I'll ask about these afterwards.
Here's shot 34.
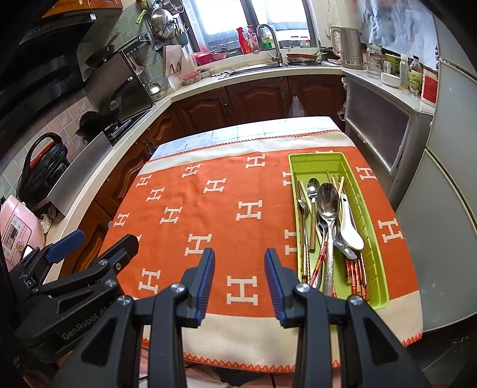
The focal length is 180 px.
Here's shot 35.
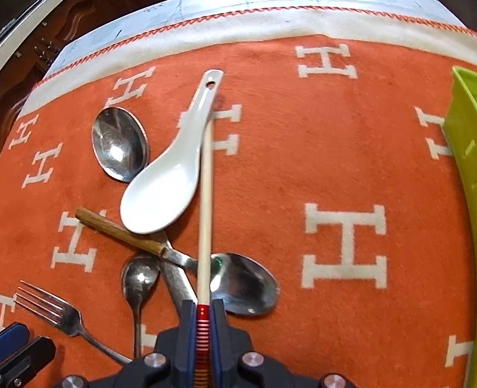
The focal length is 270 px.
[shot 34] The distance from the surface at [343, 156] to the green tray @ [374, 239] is 7.4 inches.
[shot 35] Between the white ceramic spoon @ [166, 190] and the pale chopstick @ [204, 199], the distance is 0.9 inches.
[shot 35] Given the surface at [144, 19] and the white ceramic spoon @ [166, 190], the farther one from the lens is the surface at [144, 19].
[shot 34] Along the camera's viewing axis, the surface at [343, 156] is 12.4 inches out.
